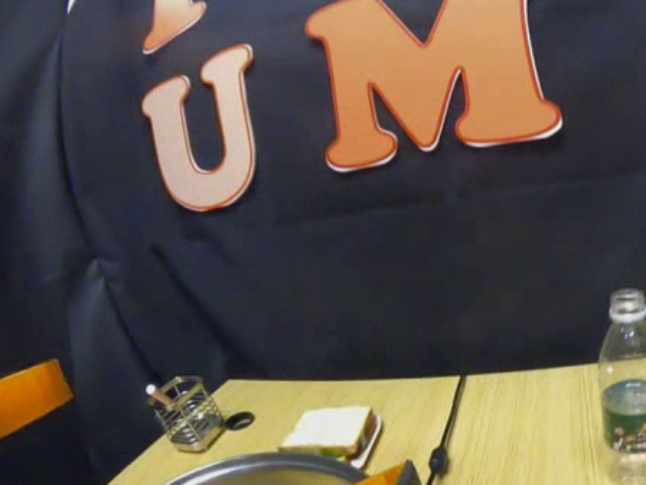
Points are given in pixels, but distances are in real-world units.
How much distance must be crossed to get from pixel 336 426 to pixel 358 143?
1.527 ft

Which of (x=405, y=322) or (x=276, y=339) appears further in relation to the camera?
(x=276, y=339)

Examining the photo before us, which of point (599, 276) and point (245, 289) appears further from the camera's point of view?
point (245, 289)

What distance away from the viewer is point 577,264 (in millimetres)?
627

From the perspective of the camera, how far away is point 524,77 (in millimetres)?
584

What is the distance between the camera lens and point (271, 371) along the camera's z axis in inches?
37.41

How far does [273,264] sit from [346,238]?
0.536 feet

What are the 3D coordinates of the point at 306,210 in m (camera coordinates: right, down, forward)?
(-0.030, -0.061, 0.790)

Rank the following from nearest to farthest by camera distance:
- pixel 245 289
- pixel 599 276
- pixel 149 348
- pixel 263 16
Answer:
pixel 599 276
pixel 263 16
pixel 245 289
pixel 149 348

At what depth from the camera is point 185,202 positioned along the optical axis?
0.909m

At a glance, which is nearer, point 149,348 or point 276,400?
point 276,400

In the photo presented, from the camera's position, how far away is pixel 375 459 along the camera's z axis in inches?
21.64

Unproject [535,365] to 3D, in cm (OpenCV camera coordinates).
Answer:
(34.8, 24.0, 69.6)

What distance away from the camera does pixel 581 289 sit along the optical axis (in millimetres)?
633

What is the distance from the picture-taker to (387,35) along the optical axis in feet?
2.136

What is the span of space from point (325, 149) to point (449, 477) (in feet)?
1.857

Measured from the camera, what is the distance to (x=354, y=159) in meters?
0.722

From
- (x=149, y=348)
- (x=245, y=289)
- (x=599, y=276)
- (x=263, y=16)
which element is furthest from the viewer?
(x=149, y=348)

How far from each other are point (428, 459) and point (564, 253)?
15.80 inches

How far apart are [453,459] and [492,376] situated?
221 mm

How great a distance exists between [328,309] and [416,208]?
267mm

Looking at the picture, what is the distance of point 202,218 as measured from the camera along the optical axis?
0.905 meters

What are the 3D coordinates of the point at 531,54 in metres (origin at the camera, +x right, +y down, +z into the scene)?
(0.271, -0.316, 0.571)
